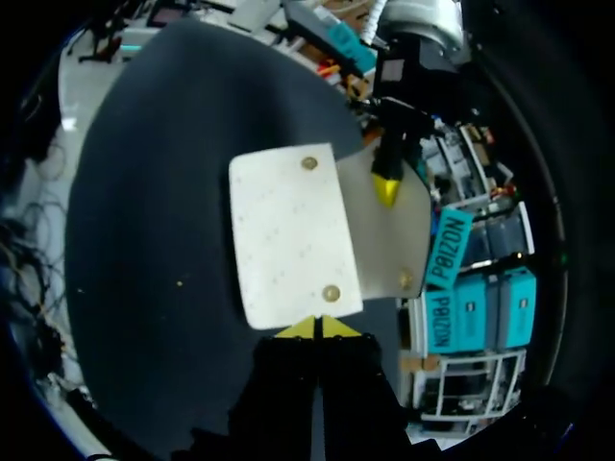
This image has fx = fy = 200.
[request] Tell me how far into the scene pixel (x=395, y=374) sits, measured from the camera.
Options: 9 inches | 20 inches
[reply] 20 inches
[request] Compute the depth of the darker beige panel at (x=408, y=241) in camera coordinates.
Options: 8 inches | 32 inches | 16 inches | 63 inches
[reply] 8 inches
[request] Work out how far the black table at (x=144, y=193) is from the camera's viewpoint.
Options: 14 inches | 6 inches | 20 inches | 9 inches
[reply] 6 inches
